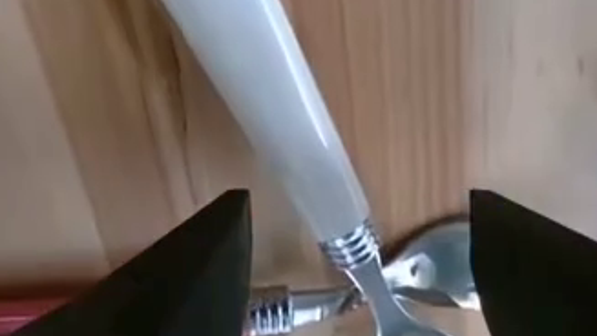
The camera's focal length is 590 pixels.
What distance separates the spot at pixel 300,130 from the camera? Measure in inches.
4.3 inches.

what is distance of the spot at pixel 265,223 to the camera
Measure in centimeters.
13.2 centimeters.

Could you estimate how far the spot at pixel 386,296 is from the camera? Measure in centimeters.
13.7 centimeters.

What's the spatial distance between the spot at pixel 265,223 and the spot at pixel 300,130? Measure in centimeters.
3.0 centimeters.

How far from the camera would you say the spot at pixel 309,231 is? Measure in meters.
0.136 meters.

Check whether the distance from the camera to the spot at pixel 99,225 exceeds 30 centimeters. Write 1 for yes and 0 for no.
0

